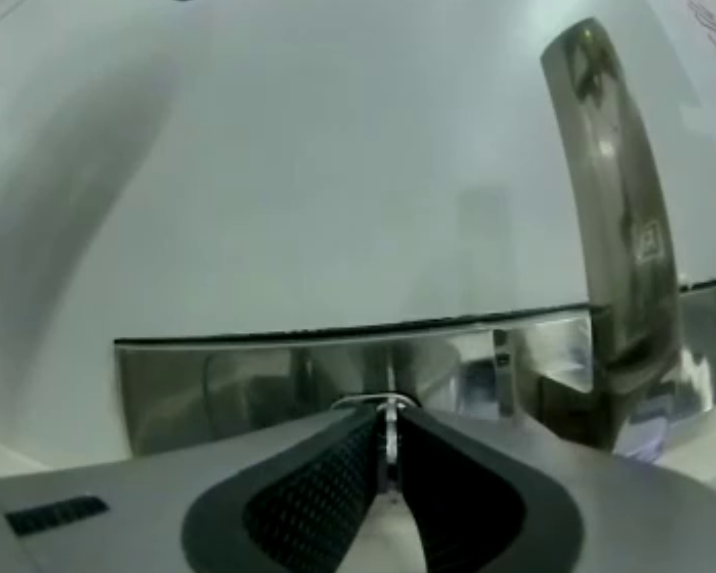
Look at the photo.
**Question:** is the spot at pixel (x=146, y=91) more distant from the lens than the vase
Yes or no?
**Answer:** no vase in view

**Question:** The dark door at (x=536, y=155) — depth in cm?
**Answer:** not found

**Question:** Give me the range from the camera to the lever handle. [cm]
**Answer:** 6.5

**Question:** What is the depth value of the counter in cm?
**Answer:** counter not visible

